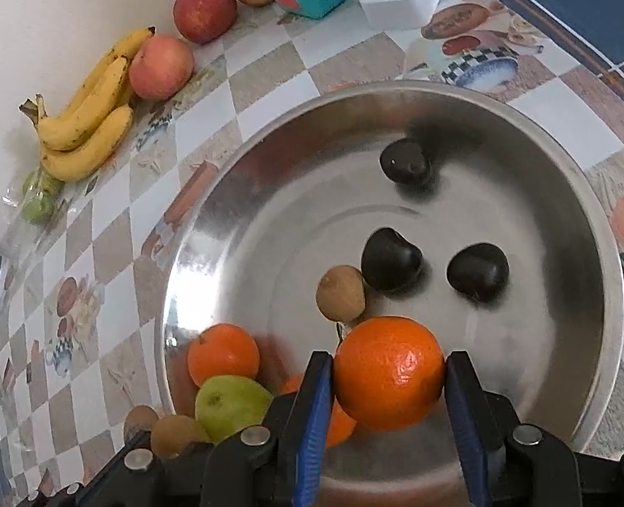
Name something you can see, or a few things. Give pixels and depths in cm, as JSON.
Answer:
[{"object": "steel bowl", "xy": [210, 233], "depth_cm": 23.7}]

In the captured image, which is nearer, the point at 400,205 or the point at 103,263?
the point at 400,205

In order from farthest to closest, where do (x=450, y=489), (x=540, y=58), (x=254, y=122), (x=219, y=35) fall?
(x=219, y=35) → (x=254, y=122) → (x=540, y=58) → (x=450, y=489)

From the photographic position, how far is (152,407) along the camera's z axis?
24.7cm

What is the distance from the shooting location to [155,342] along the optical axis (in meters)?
0.214

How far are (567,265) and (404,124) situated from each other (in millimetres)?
113

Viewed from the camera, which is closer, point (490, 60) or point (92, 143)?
point (490, 60)

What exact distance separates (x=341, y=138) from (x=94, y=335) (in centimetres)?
27.3

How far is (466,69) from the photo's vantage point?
212 millimetres

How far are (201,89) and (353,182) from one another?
22.3 cm

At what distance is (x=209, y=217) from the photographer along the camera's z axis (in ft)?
0.771

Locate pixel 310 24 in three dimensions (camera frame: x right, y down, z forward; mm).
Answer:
(-10, -207, 310)

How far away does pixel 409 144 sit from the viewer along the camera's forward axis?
0.191 meters

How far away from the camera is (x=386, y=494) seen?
0.151 m

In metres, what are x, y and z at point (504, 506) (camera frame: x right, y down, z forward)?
(0.035, 0.050, 0.058)

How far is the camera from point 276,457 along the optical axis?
77 mm

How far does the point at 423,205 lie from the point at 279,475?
0.157 meters

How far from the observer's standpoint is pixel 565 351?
129 mm
